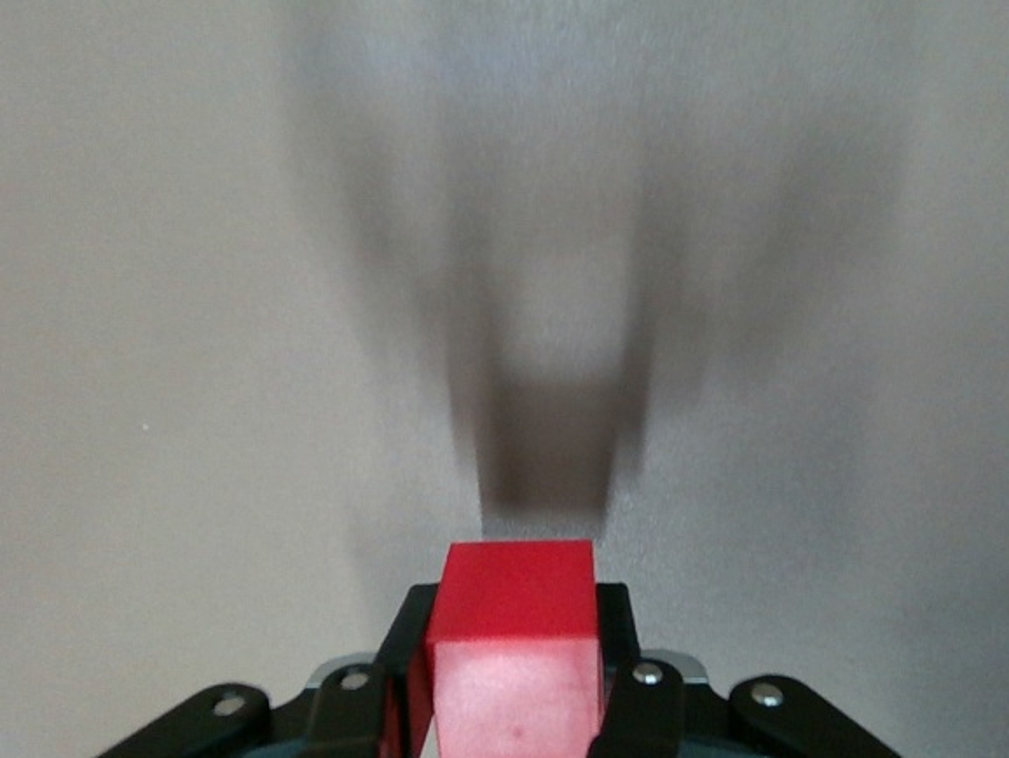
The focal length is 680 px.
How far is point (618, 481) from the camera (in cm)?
18.8
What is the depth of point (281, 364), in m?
0.181
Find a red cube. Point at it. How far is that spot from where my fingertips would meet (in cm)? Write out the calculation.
Where the fingertips would meet: pixel (518, 619), depth ≈ 16.4 cm
Red cube: pixel (514, 648), depth ≈ 13.2 cm
Forward = object depth − fingertip depth = 13.2 − 16.4 = -3.2 cm
Right of the fingertips ≈ 0.1 cm
Down from the fingertips ≈ -0.6 cm
Total distance = √(forward² + right² + down²) = √((-3.2)² + 0.1² + (-0.6)²) = 3.3 cm
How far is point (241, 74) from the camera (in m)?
0.155
